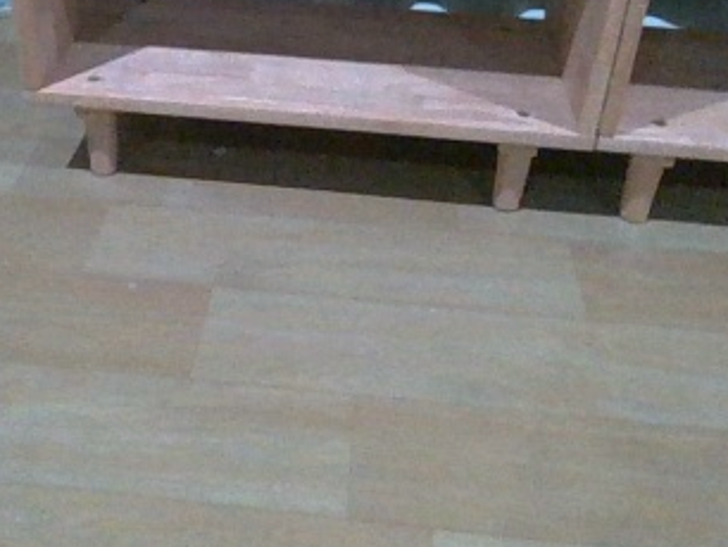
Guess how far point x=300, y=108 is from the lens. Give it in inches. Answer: 38.7
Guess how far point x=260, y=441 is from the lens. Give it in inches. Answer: 30.7
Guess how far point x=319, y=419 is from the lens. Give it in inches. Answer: 31.6
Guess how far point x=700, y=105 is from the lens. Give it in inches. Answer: 40.8
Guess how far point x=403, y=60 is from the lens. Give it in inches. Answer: 42.0
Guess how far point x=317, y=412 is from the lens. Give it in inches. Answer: 31.7
